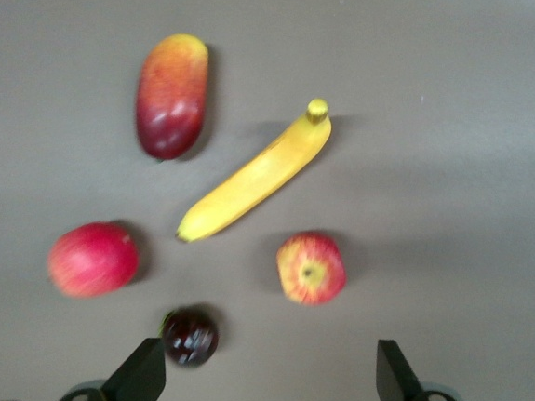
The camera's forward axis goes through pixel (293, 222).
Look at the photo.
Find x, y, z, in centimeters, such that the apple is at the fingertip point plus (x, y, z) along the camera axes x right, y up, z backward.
2.7, 2.0, -17.5
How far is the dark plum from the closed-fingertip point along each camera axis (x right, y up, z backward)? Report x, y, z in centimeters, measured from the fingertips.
-9.5, -5.4, -20.2
